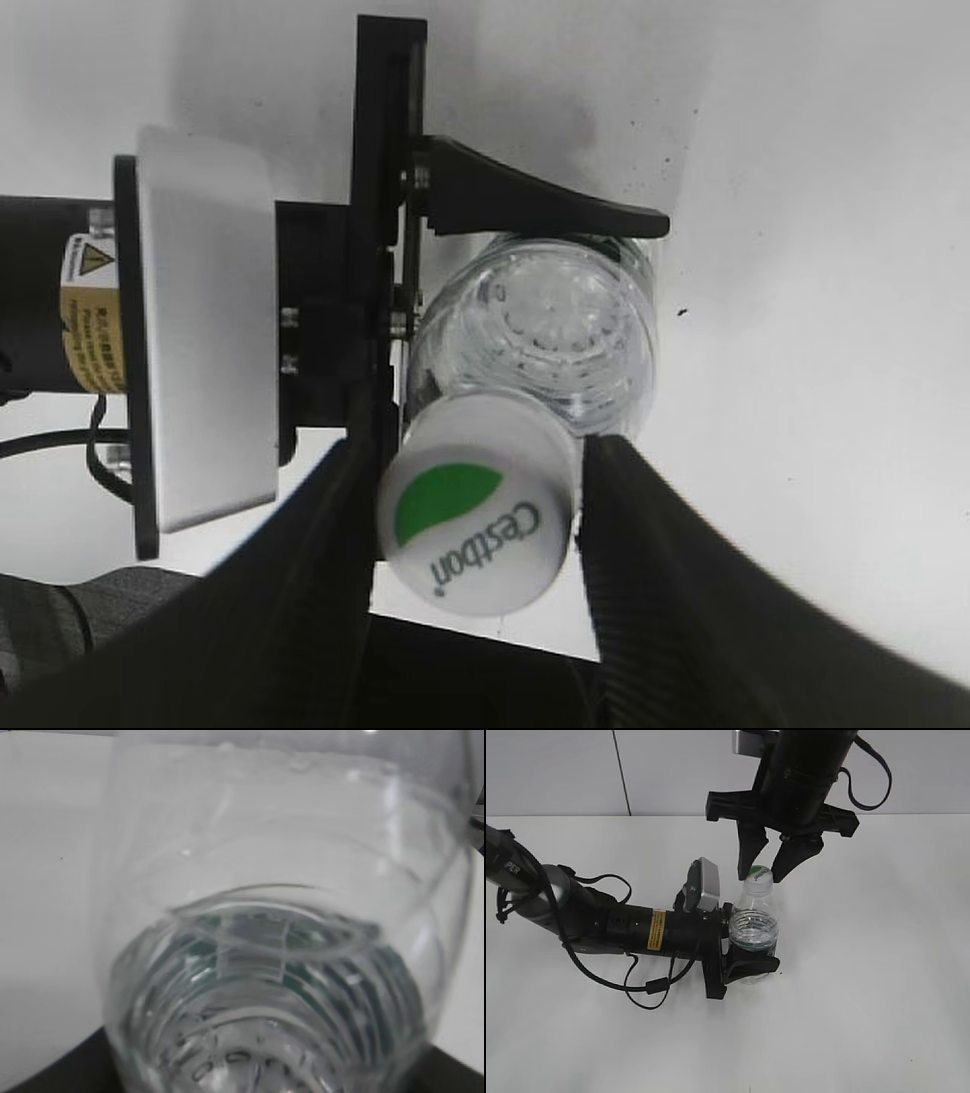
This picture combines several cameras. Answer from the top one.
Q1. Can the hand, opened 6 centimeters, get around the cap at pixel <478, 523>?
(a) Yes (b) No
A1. a

